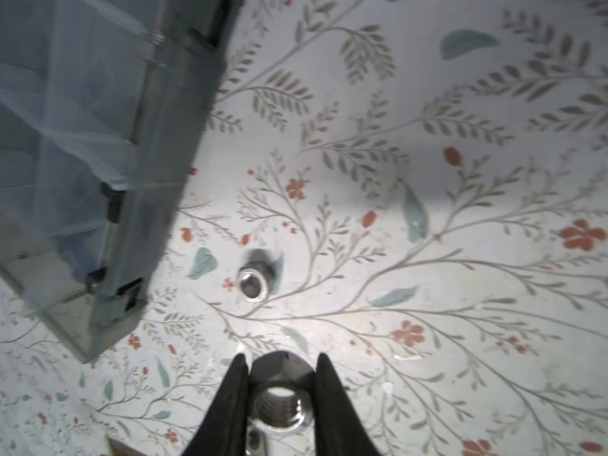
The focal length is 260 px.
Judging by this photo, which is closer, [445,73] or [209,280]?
[445,73]

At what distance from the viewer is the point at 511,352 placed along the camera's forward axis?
0.15 m

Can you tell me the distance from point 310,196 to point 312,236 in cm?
2.4

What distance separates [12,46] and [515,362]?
0.35 metres

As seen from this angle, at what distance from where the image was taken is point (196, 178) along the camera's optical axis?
182 mm

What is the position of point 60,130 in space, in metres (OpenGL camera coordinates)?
(-0.148, 0.056, -0.142)

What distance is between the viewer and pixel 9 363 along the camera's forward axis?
329 mm

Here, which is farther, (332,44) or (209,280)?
(209,280)

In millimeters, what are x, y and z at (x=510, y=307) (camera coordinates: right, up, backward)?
(105, -38, -142)

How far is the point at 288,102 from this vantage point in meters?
0.15

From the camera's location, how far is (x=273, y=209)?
0.17 m

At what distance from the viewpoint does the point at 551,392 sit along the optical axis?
0.14 m

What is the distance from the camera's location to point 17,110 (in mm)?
141

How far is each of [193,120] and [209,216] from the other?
0.06m

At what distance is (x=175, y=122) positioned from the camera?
0.14m

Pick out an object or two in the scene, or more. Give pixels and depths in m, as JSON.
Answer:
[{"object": "held hex nut", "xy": [281, 407], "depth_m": 0.090}]

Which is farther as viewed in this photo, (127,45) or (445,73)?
(127,45)

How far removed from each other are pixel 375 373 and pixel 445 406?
0.04 meters
